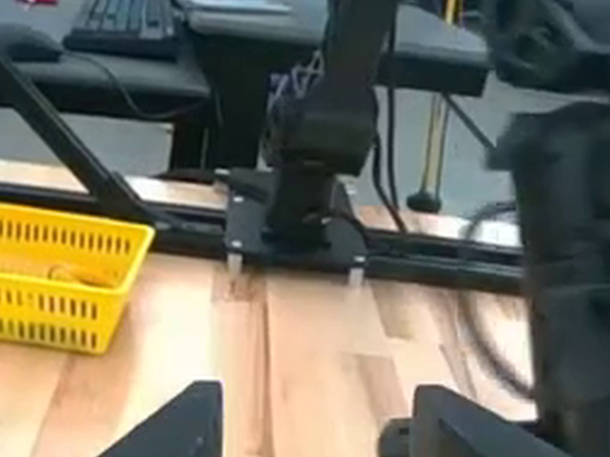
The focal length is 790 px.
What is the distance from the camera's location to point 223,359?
54.6cm

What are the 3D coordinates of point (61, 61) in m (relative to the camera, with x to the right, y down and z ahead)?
(-0.310, -0.212, 0.992)

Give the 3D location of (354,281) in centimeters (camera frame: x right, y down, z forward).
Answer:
(4.2, 4.7, 68.8)

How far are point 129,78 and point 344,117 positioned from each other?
0.44 meters

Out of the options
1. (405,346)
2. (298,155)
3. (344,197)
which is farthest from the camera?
(344,197)

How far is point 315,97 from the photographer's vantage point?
2.066ft

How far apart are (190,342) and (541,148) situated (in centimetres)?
32.9

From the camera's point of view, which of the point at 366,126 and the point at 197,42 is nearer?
the point at 366,126

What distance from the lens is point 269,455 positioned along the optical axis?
0.46m

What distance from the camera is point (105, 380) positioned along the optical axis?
0.50 m

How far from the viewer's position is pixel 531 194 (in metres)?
0.30

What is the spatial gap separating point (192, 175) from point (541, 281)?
1.919 ft

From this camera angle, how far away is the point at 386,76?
635mm

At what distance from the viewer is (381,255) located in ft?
2.36

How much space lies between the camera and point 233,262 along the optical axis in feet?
2.19

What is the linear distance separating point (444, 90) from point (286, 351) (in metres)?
0.62

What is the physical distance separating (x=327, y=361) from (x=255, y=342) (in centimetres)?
5.5

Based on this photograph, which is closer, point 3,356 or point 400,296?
point 3,356

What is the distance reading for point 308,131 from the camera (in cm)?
64.5

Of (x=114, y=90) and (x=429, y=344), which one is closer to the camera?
(x=429, y=344)

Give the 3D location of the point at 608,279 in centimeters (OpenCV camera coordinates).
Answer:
(10.7, 1.8, 28.2)

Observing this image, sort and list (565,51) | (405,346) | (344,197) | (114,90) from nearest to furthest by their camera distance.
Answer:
(565,51) < (405,346) < (344,197) < (114,90)

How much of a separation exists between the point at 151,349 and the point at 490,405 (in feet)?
0.79
